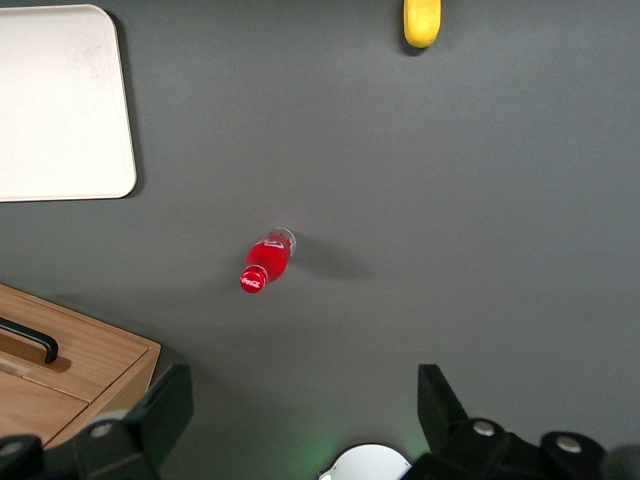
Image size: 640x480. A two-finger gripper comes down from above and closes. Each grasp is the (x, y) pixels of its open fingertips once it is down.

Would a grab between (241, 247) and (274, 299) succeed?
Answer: Yes

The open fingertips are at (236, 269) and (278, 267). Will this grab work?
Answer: Yes

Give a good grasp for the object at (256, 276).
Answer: [[237, 274], [278, 274]]

